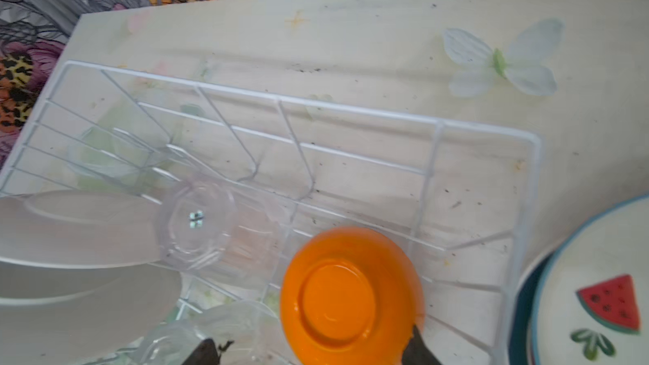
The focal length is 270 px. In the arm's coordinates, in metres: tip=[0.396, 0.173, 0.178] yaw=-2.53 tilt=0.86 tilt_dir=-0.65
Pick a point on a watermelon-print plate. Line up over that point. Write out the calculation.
Watermelon-print plate: pixel (621, 318)
Where the gripper would land: (353, 328)
Offset right in the picture ≈ 0.164 m
Offset up in the picture ≈ 0.006 m
Picture right, in the arm's axes = (cos(yaw), sin(yaw)) = (cos(-2.53), sin(-2.53)) = (-0.819, -0.574)
Picture up, in the arm's axes = (-sin(yaw), cos(yaw)) = (0.574, -0.819)
Move = offset right · picture right + offset up · picture up = 0.164 · (-0.819, -0.574) + 0.006 · (0.574, -0.819) = (-0.131, -0.099) m
Goal = tip + move = (0.396, 0.173) + (-0.131, -0.099) = (0.265, 0.074) m
Distance to move = √((-0.131)² + (-0.099)²) = 0.164 m
Already lined up (within 0.02 m)? 0.164 ≥ 0.02, so no
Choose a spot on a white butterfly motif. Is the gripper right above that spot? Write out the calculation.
White butterfly motif: pixel (514, 64)
Where the gripper would land: (353, 328)
Offset right in the picture ≈ 0.157 m
Offset up in the picture ≈ 0.219 m
Picture right, in the arm's axes = (cos(yaw), sin(yaw)) = (cos(-2.53), sin(-2.53)) = (-0.819, -0.574)
Picture up, in the arm's axes = (-sin(yaw), cos(yaw)) = (0.574, -0.819)
Move = offset right · picture right + offset up · picture up = 0.157 · (-0.819, -0.574) + 0.219 · (0.574, -0.819) = (-0.003, -0.269) m
Goal = tip + move = (0.396, 0.173) + (-0.003, -0.269) = (0.393, -0.096) m
Distance to move = √((-0.003)² + (-0.269)²) = 0.269 m
Lined up (within 0.02 m)? 0.269 ≥ 0.02, so no
